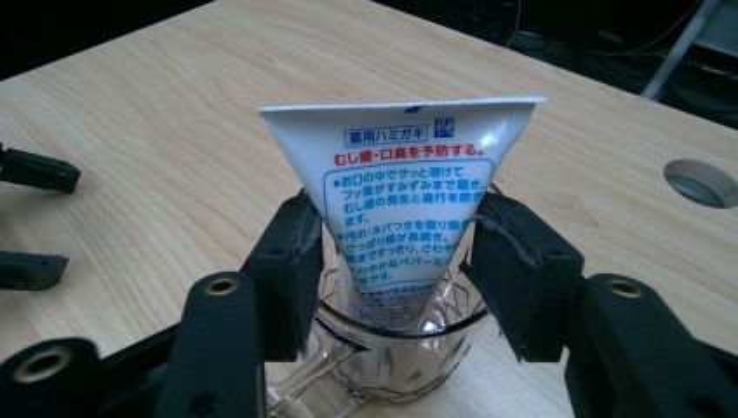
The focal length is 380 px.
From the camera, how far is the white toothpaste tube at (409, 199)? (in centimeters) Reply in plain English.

Estimated at 8.7 centimetres.

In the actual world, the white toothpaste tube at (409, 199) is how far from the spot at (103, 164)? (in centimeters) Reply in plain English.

~29.6 centimetres

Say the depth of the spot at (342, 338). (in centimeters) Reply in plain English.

Maybe 9.8 centimetres.

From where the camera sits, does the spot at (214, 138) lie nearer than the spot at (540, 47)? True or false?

True.

